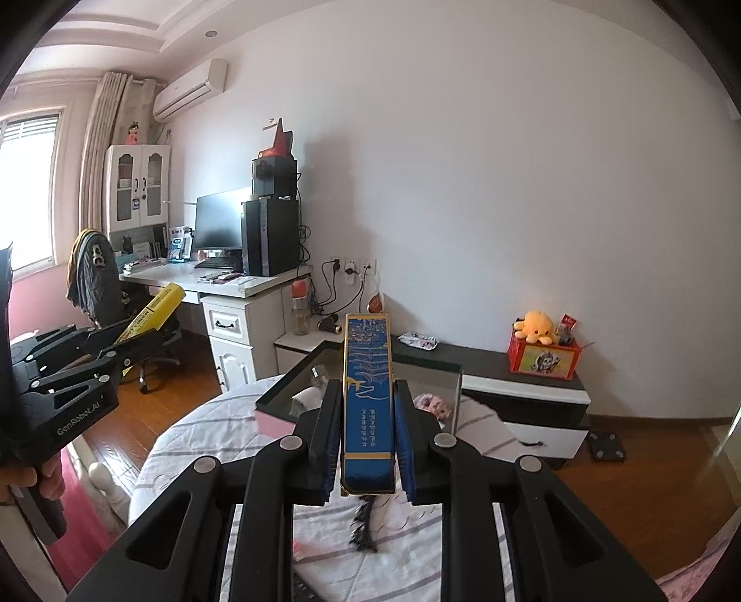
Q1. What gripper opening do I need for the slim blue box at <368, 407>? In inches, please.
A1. I'd put it at 0.7 inches.

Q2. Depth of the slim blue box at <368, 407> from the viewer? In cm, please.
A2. It's about 9.5 centimetres away.

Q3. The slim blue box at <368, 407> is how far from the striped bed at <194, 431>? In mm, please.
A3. My estimate is 411 millimetres.

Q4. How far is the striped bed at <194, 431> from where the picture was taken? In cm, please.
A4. Somewhere near 36.7 centimetres.

